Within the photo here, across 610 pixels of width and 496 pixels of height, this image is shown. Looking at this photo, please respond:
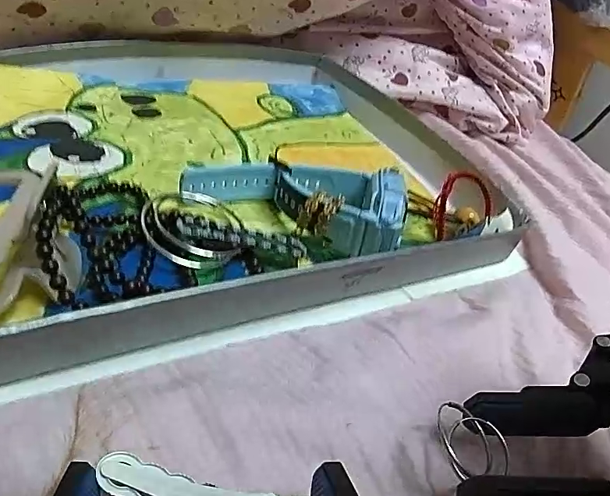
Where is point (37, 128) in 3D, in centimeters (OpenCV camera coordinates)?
(-15.6, -8.1, 25.4)

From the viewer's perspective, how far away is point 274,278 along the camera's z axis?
0.165 meters

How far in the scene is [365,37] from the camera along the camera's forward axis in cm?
46.0

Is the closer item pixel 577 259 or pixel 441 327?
pixel 441 327

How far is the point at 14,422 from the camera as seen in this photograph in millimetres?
118

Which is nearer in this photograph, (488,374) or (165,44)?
(488,374)

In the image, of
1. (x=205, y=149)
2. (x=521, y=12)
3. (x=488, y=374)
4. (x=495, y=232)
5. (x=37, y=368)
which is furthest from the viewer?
(x=521, y=12)

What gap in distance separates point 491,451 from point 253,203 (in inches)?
6.50

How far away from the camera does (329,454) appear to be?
147 millimetres

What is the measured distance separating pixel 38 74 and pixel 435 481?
33.3 cm

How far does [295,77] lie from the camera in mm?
411

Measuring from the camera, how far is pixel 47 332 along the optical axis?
0.121 meters

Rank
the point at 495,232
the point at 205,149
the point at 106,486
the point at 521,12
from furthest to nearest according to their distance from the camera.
the point at 521,12 > the point at 205,149 > the point at 495,232 > the point at 106,486

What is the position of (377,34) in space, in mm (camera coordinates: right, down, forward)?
(84, -225, 466)

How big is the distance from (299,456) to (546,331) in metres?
0.185

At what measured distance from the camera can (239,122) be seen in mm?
324

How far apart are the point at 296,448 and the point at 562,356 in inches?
7.04

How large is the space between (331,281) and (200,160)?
0.413 ft

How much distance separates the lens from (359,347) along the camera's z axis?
191 mm

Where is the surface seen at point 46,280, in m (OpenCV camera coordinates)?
(-0.082, 0.008, 0.138)

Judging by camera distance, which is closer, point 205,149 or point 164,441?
point 164,441

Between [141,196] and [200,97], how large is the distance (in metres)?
0.144

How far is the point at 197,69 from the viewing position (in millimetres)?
359
